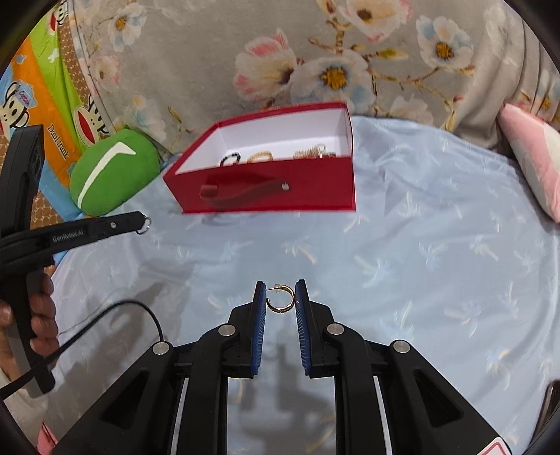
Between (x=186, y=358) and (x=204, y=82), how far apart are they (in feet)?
2.08

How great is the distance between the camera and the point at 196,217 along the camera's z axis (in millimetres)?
383

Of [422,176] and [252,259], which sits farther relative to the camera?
[422,176]

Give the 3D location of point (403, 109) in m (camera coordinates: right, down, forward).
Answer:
(0.324, -0.336, 0.439)

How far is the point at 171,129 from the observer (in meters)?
0.58

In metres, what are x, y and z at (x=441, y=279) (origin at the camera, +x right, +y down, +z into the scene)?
(0.182, 0.050, 0.194)

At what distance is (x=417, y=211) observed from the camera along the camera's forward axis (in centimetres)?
26.9

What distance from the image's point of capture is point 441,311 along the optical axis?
168 millimetres

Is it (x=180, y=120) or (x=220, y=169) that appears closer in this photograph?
(x=220, y=169)

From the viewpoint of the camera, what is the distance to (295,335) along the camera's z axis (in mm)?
192

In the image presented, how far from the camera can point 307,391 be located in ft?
0.49

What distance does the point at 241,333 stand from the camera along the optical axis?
3.05 inches

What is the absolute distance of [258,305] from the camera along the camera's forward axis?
0.316 feet

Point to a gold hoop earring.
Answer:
(280,300)

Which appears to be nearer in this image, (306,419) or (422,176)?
(306,419)

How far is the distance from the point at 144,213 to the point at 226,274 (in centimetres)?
34.0

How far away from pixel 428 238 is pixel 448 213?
0.07 m

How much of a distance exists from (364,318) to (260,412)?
0.431 feet
